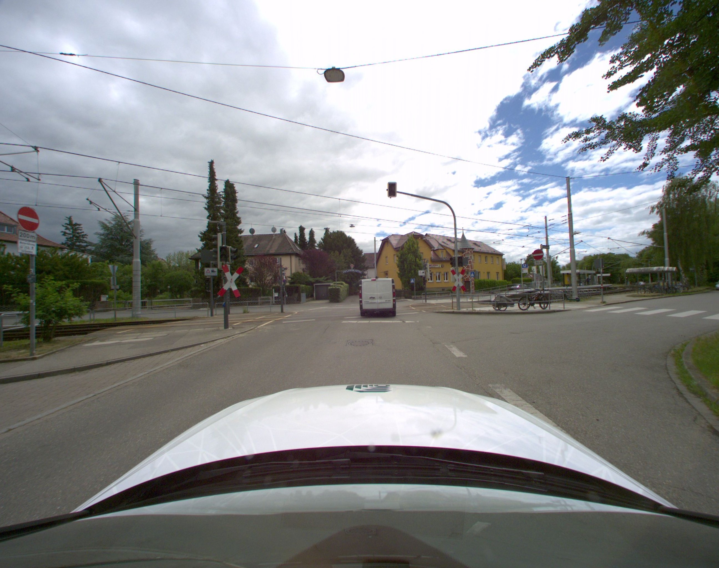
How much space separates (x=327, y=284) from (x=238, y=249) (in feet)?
42.4

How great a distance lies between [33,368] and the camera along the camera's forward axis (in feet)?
19.0

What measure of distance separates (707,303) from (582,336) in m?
18.9

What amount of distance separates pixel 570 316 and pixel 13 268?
41.9 metres

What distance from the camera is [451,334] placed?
8.27m

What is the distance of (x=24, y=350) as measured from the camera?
7069 mm

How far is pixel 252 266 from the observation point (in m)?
36.1

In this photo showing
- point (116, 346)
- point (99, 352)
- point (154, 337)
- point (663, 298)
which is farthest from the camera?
point (663, 298)

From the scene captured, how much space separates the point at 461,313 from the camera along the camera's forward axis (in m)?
14.3

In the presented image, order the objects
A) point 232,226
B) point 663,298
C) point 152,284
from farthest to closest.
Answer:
1. point 152,284
2. point 232,226
3. point 663,298

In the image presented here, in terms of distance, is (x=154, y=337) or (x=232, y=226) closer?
(x=154, y=337)

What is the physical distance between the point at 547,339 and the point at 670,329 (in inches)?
185

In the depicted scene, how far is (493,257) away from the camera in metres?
57.3

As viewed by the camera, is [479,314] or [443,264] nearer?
[479,314]

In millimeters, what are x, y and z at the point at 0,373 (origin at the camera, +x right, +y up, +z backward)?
(-7436, -1832, -5504)

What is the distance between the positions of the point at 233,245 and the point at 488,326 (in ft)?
94.3

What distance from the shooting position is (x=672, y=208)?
3409 centimetres

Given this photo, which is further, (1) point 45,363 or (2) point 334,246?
(2) point 334,246

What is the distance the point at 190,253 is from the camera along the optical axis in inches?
2042

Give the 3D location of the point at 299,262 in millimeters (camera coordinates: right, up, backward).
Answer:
(-11231, 3365, -46745)

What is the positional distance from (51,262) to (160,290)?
16452mm

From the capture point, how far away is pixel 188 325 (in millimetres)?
11773

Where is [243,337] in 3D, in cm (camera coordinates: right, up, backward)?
(-393, -177, -877)
